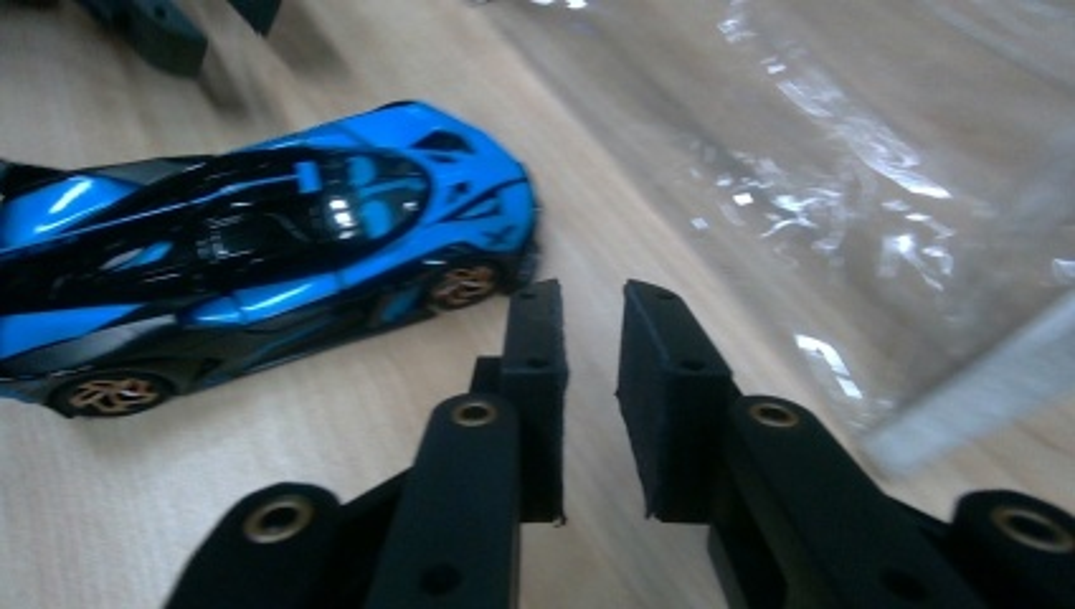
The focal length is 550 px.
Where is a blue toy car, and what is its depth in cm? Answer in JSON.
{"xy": [257, 242], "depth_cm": 14.0}
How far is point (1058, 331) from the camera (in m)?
0.168
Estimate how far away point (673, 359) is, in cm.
7.8
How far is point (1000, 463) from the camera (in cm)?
14.5
